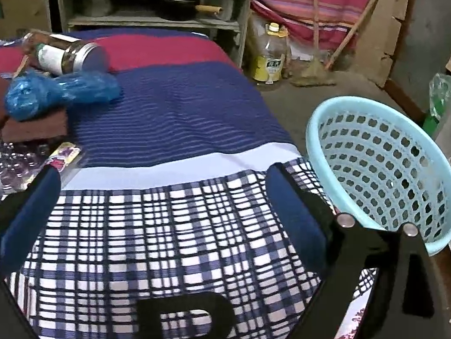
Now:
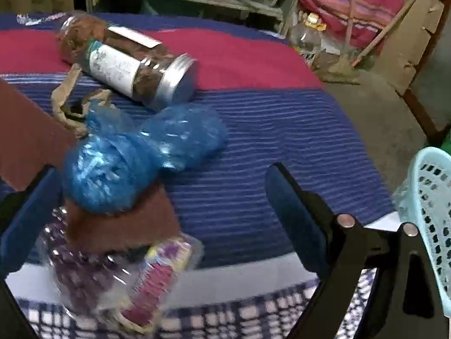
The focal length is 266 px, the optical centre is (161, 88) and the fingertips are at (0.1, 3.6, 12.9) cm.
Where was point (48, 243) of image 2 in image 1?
out of view
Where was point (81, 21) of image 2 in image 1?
[35, 35]
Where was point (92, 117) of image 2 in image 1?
[24, 74]
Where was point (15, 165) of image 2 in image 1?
out of view
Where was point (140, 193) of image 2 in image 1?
[44, 108]
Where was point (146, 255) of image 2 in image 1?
[51, 154]
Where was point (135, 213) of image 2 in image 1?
[40, 120]
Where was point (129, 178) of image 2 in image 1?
[34, 95]
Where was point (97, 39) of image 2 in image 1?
[43, 43]
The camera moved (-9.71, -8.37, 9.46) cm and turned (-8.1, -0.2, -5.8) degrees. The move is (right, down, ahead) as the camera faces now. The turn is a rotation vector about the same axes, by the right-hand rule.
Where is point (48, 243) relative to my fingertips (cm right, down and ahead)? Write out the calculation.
Same point in image 1: out of view, so can't triangulate
Depth by eye ≈ 13.4 cm
Right of the camera ≈ -7.0 cm
Down from the camera ≈ 9.6 cm
Offset = (right, down, depth) − fingertips = (-7.0, 9.6, 13.4) − (0.1, 3.6, 12.9) = (-7.1, 6.0, 0.5) cm
Would the fingertips close on that exact spot? no
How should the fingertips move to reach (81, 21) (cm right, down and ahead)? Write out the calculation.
Same point in image 1: (35, 35)
Lens distortion: too large to triangulate
Depth by eye ≈ 25.8 cm
Right of the camera ≈ -8.2 cm
Down from the camera ≈ -6.9 cm
Offset = (right, down, depth) − fingertips = (-8.2, -6.9, 25.8) − (0.1, 3.6, 12.9) = (-8.3, -10.5, 12.9) cm
Would the fingertips close on that exact spot? no
